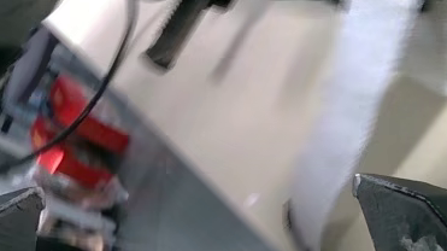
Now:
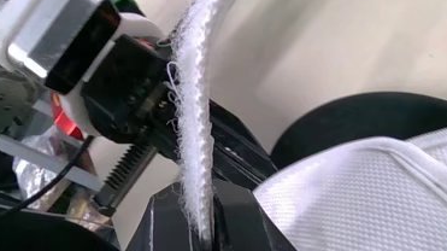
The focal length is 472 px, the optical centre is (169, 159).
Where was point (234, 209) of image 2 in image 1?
on the gripper
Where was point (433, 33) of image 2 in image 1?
out of view
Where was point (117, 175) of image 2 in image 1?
[179, 21]
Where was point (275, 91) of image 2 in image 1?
out of view
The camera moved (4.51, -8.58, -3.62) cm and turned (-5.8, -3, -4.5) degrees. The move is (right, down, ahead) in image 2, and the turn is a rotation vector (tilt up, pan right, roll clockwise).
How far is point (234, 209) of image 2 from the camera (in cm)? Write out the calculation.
In image 1: it moves with the camera, so can't triangulate
Depth by eye ≈ 7.7 cm
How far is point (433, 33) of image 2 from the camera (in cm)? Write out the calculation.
In image 1: out of view, so can't triangulate
Depth by eye ≈ 19.7 cm
